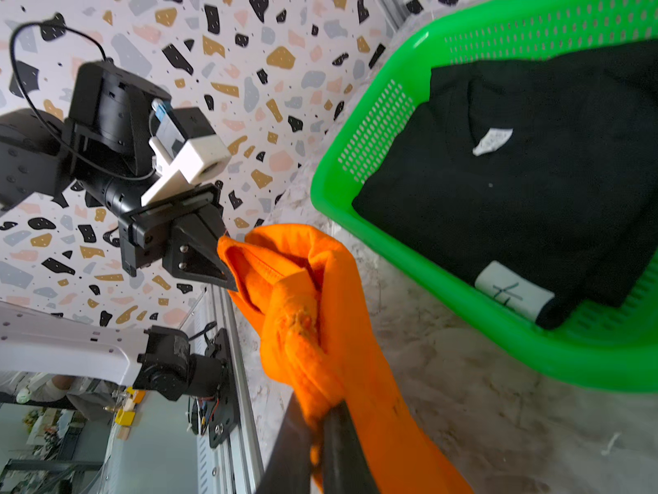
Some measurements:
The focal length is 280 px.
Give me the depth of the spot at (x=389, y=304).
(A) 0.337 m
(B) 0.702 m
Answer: A
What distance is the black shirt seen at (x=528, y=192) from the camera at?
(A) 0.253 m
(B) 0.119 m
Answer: A
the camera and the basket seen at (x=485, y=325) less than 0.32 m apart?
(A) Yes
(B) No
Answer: A
